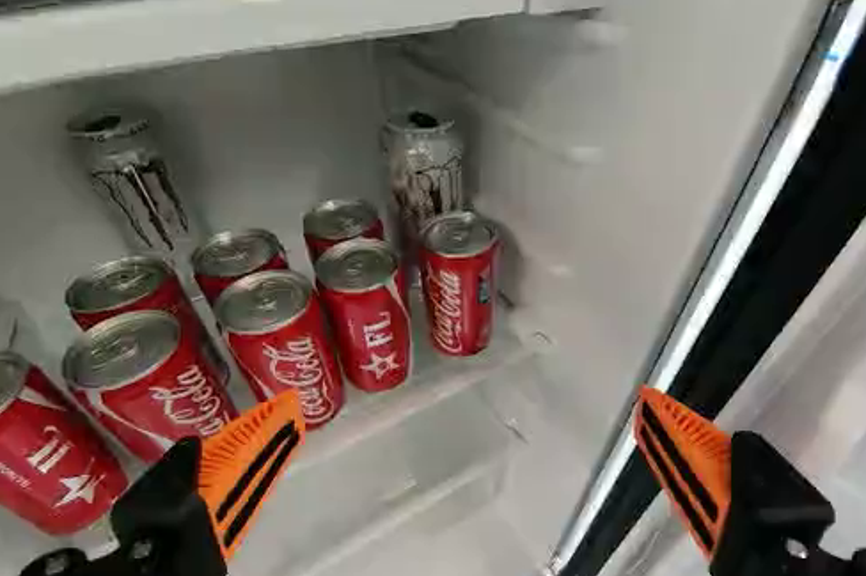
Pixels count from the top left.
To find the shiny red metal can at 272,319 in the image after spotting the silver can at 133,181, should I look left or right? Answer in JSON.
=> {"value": "right"}
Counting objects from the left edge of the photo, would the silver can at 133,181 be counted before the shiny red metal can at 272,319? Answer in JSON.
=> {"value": "yes"}
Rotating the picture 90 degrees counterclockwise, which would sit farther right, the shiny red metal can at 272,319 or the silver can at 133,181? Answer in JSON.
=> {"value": "the shiny red metal can"}
